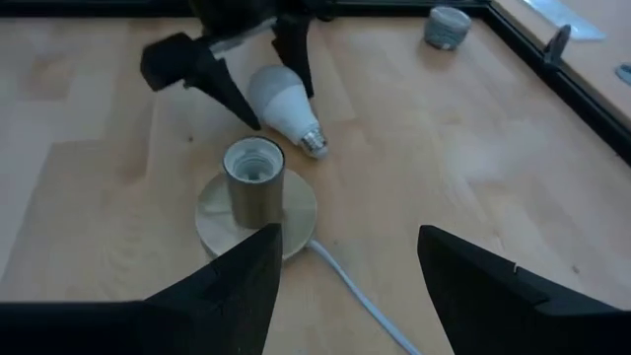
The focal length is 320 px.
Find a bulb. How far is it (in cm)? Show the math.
Pixel: (277, 94)
Edges: (267, 123), (309, 106)
Size in pixels = sqrt((309 - 267)**2 + (123 - 106)**2) = 45 px
True size ~ 4.4 cm
Depth = focal length * true size / size in pixels = 320 * 4.4 / 45 = 31.3 cm
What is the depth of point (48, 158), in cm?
28.9
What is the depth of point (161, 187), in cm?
28.2
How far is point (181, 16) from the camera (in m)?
0.46
